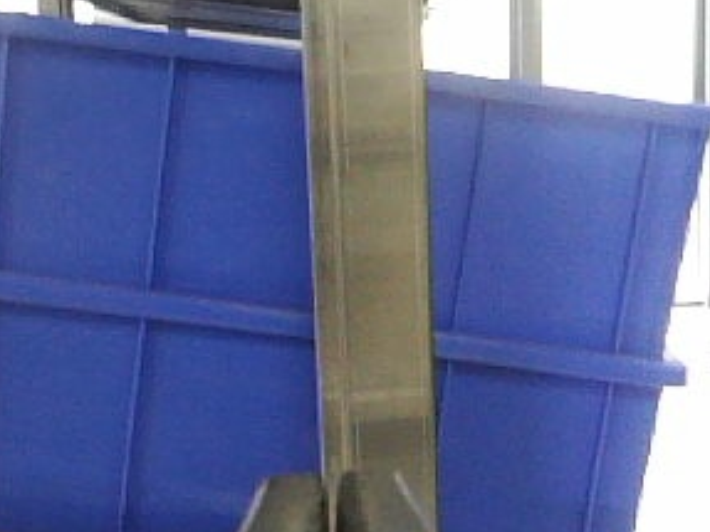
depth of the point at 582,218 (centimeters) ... 74.4
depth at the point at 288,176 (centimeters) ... 73.6
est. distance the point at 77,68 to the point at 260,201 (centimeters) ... 13.6
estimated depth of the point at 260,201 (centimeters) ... 74.0
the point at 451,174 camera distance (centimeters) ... 73.1
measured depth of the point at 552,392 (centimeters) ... 76.6
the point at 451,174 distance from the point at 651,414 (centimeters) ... 19.3
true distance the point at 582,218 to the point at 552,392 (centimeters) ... 11.0
